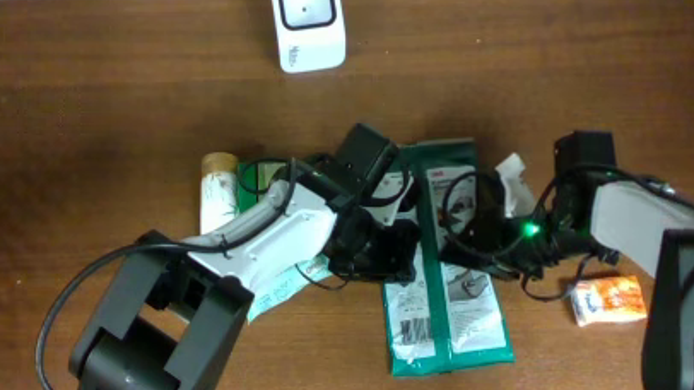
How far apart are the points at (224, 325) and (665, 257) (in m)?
0.302
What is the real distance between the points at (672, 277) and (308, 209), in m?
0.282
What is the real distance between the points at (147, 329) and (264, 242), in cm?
10.9
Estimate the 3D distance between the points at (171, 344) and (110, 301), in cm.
5.2
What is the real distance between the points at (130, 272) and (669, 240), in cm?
36.5
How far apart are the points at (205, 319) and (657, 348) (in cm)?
30.9
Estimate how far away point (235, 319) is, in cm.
51.3
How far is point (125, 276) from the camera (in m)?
0.532
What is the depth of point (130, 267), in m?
0.532
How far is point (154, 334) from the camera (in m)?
0.547
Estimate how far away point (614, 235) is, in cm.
68.1
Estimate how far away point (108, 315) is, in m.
0.534
